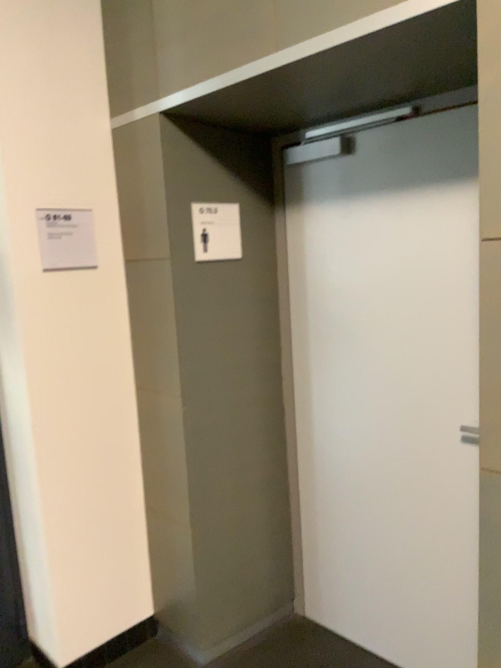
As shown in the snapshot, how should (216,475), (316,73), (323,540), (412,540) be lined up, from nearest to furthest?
(316,73) → (412,540) → (216,475) → (323,540)

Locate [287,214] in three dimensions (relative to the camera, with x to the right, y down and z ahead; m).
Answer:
(0.15, -0.45, 2.24)

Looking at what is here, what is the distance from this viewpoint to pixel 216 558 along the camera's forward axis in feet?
7.21

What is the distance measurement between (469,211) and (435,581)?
1.28 metres

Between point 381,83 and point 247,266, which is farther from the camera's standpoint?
point 247,266

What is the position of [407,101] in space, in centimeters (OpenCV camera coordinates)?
(50, -71, 177)

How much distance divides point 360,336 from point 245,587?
1142 millimetres

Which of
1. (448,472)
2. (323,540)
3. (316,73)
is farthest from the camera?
(323,540)

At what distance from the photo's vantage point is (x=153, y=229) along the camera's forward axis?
6.80 ft

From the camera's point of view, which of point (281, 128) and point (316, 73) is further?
point (281, 128)

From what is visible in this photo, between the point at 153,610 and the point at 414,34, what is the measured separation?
2.30 metres

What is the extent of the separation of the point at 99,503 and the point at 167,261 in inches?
39.0

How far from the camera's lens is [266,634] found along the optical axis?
235cm

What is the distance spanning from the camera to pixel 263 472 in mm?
2330

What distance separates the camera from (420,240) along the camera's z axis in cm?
183

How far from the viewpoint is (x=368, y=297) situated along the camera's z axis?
2.02 meters

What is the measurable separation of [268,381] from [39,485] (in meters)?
0.96

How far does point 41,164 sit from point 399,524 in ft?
5.95

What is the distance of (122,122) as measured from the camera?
209cm

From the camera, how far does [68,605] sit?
6.98ft

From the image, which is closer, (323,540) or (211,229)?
(211,229)

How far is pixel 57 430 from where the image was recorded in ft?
6.72

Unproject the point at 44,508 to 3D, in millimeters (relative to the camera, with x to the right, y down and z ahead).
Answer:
(-754, 670, 2064)
